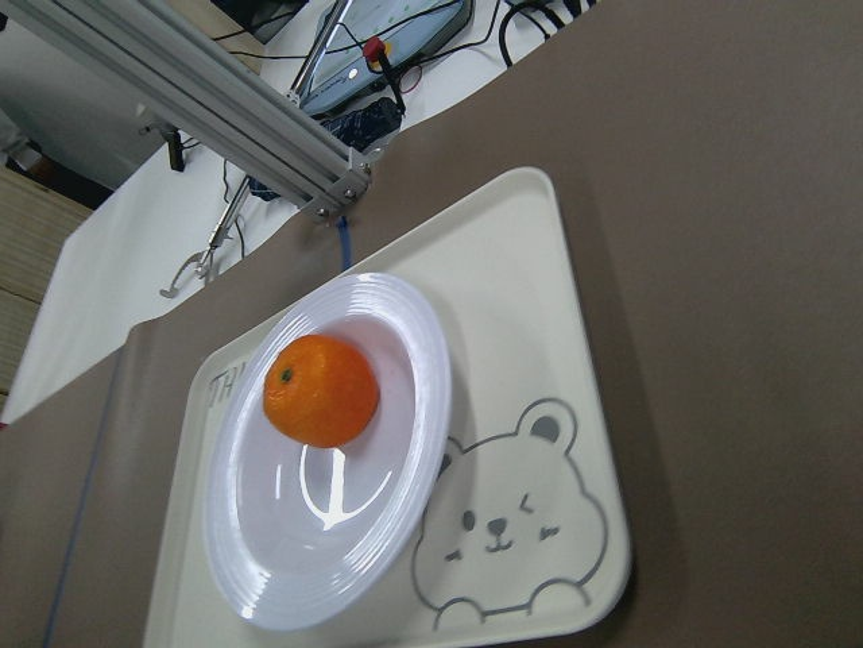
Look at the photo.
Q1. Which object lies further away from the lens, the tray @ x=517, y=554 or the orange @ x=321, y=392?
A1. orange

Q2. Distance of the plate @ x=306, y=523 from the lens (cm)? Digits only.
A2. 41.4

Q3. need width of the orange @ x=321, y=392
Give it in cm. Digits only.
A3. 7.2

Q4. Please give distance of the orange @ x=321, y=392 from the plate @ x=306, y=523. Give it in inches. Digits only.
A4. 3.9

